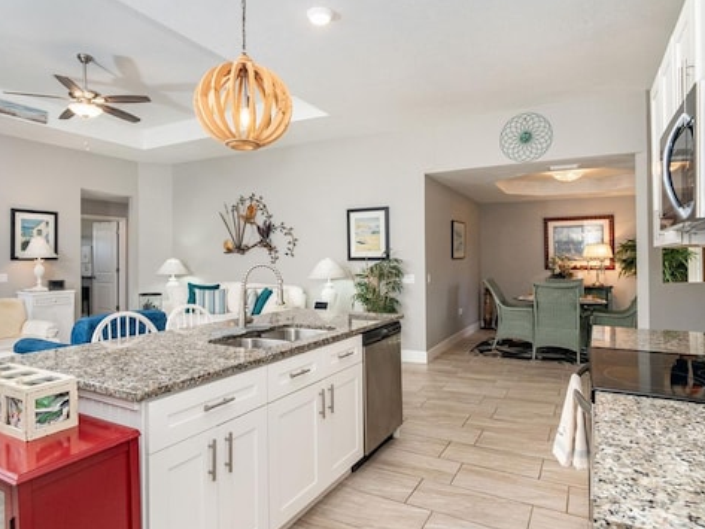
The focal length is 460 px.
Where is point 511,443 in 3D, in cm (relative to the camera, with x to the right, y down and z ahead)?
(109, 123, 322)

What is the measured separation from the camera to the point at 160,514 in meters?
1.46

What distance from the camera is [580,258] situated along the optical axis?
815 cm

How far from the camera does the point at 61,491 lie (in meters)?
1.20

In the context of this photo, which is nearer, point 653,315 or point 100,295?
point 653,315

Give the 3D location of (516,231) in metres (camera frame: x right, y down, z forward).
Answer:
(3.05, -0.61, 8.77)

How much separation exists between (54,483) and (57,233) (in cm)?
600

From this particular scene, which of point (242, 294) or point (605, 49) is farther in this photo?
point (605, 49)

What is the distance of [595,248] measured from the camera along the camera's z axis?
766 centimetres

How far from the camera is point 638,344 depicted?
2147 mm

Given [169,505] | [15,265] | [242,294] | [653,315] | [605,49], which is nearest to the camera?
[169,505]

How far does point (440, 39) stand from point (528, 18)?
586 mm

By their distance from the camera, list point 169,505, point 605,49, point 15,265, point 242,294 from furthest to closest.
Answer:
point 15,265 > point 605,49 > point 242,294 > point 169,505

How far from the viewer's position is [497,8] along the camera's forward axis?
9.65ft

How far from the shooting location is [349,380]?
2.59 m

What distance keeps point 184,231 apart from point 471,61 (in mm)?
5395

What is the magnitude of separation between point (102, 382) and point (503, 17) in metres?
3.12

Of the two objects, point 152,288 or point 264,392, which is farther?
point 152,288

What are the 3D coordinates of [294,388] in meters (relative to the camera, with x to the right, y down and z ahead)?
(-0.27, 0.57, 2.12)

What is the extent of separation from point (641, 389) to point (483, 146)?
4.26m

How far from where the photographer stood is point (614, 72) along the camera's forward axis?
13.3 feet

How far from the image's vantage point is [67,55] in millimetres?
3969

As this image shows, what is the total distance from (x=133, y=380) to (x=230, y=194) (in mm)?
5759
